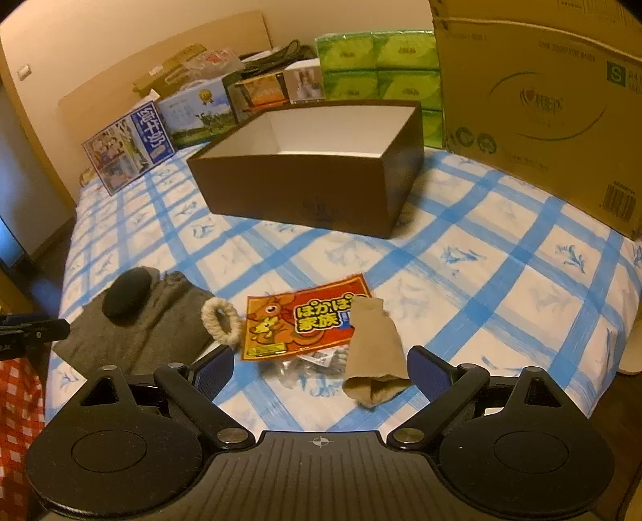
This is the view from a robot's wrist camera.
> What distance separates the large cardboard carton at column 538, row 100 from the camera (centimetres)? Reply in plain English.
The camera is separated from the large cardboard carton at column 538, row 100 by 29.5 centimetres.
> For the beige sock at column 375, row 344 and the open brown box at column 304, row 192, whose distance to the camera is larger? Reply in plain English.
Given the beige sock at column 375, row 344 and the open brown box at column 304, row 192, the farther one from the lens is the open brown box.
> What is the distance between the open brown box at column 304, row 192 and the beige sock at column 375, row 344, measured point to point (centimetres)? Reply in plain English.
The direct distance between the open brown box at column 304, row 192 and the beige sock at column 375, row 344 works out to 22.9 centimetres.
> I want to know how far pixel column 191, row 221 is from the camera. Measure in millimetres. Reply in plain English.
Pixel column 191, row 221 lies at roughly 531 millimetres from the camera.
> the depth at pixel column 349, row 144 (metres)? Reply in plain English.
From the lens, pixel column 349, row 144 is about 0.564 metres away.
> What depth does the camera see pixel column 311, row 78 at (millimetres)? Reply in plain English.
The distance between the lens and pixel column 311, row 78 is 604 millimetres.
